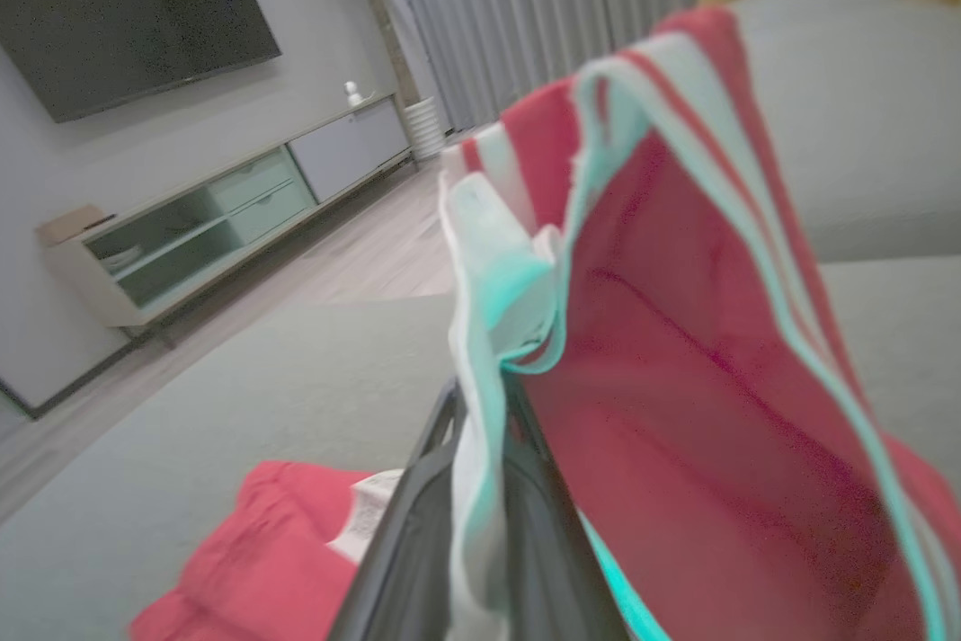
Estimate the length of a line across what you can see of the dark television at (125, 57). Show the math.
Actual size: about 110.0 cm
Endpoints: (12, 57), (271, 57)
Size in pixels = 271 - 12 = 259 px
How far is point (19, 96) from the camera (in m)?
1.49
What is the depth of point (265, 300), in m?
1.84
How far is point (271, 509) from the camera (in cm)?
21.9
